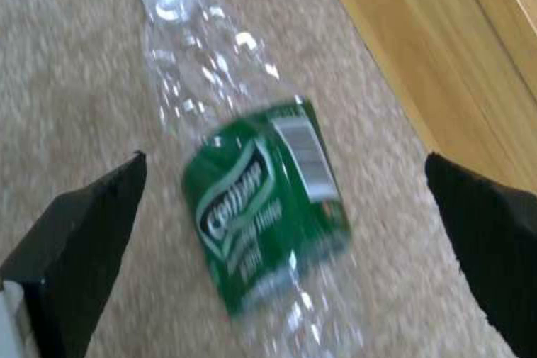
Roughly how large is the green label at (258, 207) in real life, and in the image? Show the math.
True size ≈ 6.2 cm
Edges: (196, 229), (335, 182)
Size in pixels = sqrt((335 - 196)^2 + (229 - 182)^2) = 147 px
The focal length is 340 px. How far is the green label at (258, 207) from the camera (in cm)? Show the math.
Distance from the camera = focal length * true size / size in pixels = 340 * 6.2 / 147 = 14.3 cm
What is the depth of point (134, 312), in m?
0.147
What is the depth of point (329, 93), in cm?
23.4
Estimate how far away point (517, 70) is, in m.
0.200
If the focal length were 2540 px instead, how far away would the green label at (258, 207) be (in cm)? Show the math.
Distance from the camera = focal length * true size / size in pixels = 2540 * 6.2 / 147 = 107.1 cm
